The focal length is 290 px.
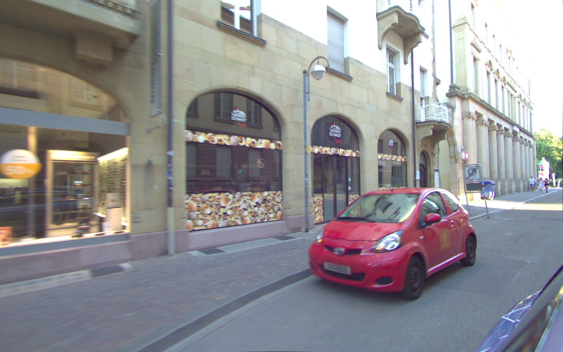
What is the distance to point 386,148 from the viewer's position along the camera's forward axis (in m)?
15.5

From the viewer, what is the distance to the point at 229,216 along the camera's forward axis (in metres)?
7.25

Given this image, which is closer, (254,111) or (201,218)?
(201,218)

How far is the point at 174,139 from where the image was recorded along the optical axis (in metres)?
6.15

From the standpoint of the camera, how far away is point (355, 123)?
1079cm

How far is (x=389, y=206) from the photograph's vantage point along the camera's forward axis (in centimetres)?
566

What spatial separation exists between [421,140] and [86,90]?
13784 mm

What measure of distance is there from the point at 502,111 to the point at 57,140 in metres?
32.3

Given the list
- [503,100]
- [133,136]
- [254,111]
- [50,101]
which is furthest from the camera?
[503,100]

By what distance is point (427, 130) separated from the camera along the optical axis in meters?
14.1

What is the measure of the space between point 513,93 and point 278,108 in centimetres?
3409

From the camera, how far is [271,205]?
808cm

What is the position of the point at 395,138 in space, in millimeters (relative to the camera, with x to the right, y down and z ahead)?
(5856, -1610, 14455)

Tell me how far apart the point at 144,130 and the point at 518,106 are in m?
40.6

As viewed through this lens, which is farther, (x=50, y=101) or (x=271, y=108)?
(x=271, y=108)

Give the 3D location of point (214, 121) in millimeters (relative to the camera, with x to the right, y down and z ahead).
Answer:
(-2449, -1892, 11301)

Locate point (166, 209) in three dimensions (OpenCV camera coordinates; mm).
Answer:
(-2285, 721, 5971)

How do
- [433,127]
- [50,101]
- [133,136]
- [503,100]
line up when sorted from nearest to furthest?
[133,136] < [50,101] < [433,127] < [503,100]

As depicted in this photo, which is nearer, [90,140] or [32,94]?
[32,94]

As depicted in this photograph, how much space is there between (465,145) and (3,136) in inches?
957

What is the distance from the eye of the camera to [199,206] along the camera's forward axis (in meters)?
6.67

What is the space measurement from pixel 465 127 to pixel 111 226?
22.5 m

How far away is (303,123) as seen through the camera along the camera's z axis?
29.0 ft
